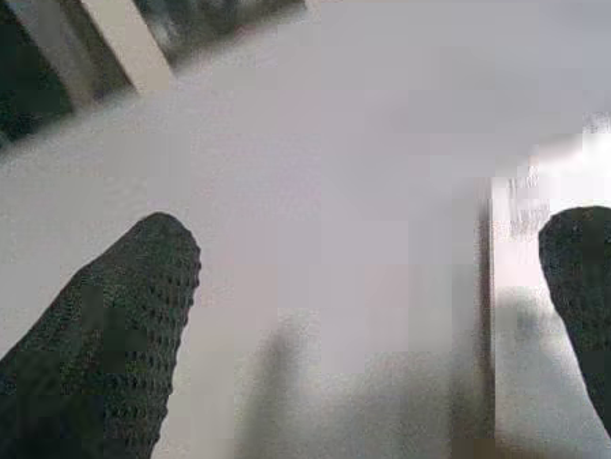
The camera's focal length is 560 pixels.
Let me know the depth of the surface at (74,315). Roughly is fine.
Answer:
Somewhere near 3 inches.
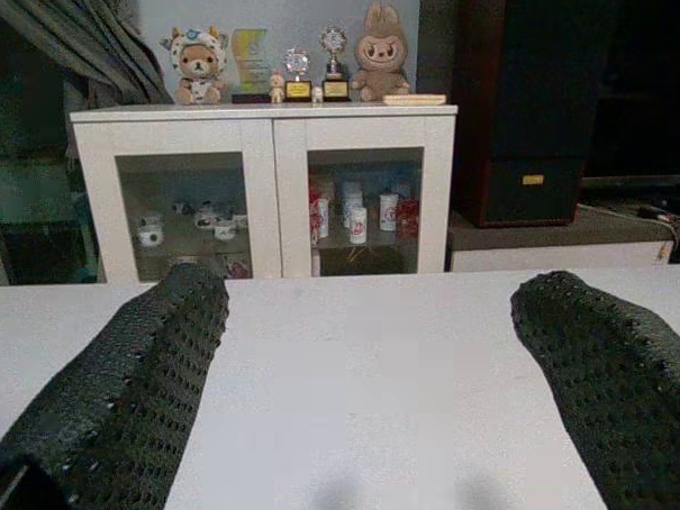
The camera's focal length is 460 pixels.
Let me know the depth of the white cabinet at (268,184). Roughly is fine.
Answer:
Somewhere near 36 inches.
